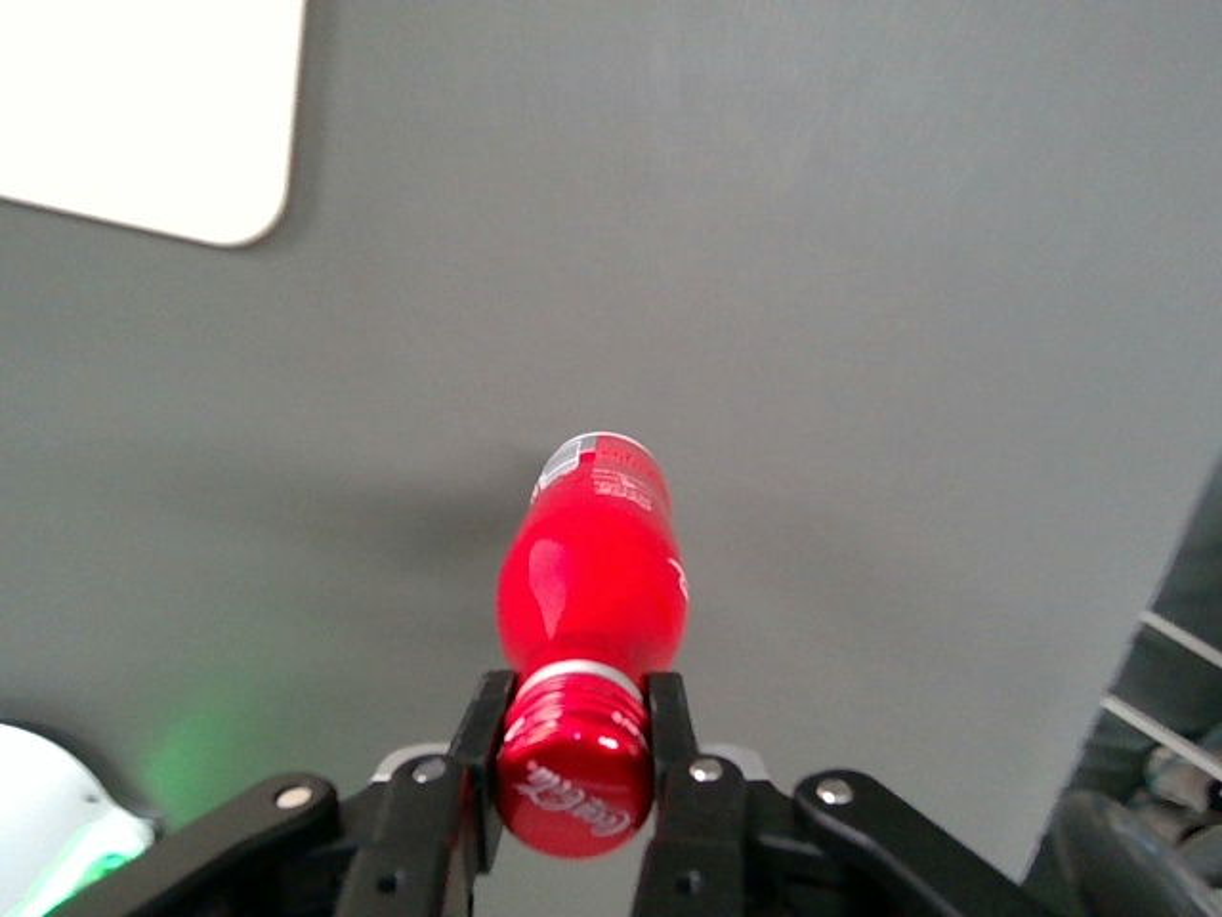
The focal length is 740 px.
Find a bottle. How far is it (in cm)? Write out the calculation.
Position in the image: (592, 591)
Edge pixels: (503, 644), (678, 644)
Apparent size = 678 - 503 = 175 px
Real size ~ 4.1 cm
Distance = focal length * real size / apparent size = 740 * 4.1 / 175 = 17.3 cm
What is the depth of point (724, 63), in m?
0.353
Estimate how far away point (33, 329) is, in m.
0.377
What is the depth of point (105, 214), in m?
0.362
